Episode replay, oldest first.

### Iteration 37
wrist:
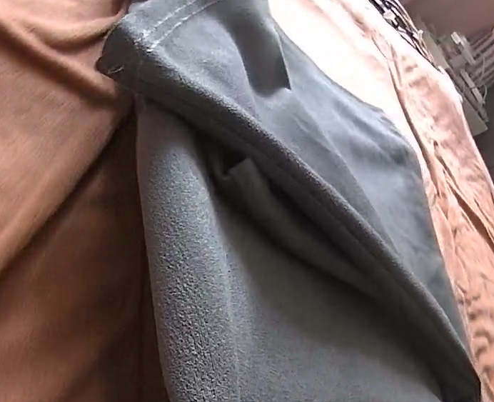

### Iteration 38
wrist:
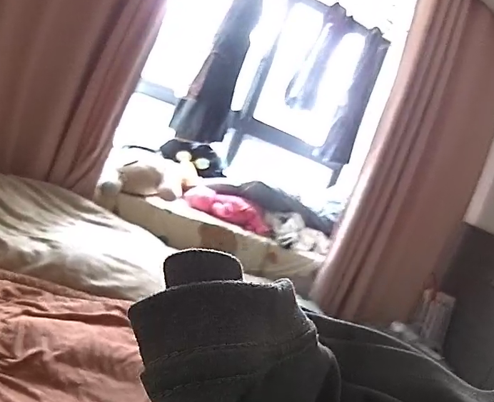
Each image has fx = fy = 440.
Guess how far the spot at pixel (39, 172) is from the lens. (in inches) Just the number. 61.9
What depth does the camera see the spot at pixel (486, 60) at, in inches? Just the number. 78.6
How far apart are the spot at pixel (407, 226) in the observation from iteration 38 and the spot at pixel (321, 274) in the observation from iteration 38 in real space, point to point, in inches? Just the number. 19.6
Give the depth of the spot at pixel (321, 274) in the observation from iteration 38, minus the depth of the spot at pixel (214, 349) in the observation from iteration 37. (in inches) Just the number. 76.8
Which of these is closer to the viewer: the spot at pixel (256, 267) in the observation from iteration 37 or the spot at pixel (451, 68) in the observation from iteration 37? spot at pixel (256, 267) in the observation from iteration 37
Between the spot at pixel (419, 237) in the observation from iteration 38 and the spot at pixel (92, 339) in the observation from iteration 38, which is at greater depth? spot at pixel (419, 237) in the observation from iteration 38
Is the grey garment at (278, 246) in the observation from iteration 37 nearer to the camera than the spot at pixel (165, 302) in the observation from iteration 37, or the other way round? spot at pixel (165, 302) in the observation from iteration 37
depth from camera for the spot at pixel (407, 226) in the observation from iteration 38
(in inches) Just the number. 82.4
